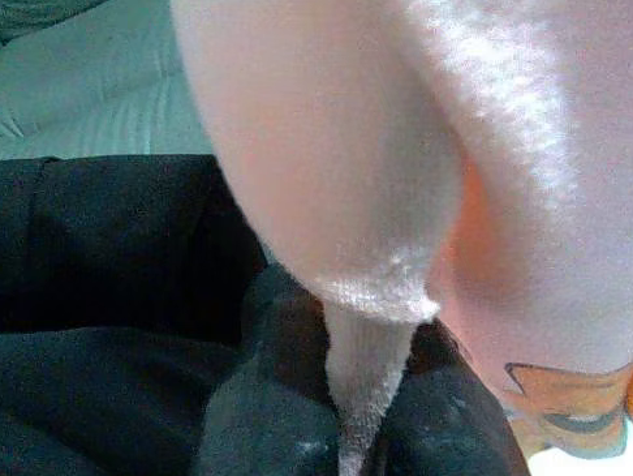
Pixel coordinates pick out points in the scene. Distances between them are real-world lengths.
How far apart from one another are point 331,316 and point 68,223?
189 millimetres

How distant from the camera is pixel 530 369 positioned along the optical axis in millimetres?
106

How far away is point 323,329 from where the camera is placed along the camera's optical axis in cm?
6.9

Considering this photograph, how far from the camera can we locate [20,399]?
0.608ft

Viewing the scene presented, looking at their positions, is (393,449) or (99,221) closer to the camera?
(393,449)

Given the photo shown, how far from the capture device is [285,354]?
6.4cm

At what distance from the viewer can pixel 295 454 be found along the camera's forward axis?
2.12 inches

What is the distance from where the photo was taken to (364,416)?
0.063 m

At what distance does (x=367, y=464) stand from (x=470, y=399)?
16 mm

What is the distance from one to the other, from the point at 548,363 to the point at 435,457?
5.6 centimetres

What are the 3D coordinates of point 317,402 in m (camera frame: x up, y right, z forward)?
(-0.019, 0.000, 0.060)

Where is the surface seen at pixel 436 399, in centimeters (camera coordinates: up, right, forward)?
(-1.9, 1.4, 6.1)

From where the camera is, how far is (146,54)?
27.52 inches

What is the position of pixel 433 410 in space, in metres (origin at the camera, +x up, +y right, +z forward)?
(-0.020, 0.013, 0.060)

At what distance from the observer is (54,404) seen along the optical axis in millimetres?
189

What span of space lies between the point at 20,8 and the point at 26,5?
0.046 ft

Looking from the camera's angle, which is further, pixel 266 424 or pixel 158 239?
pixel 158 239

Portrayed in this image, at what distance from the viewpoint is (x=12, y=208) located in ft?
0.700

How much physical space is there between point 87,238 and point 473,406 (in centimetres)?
19.7

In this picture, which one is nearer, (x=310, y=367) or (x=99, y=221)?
(x=310, y=367)
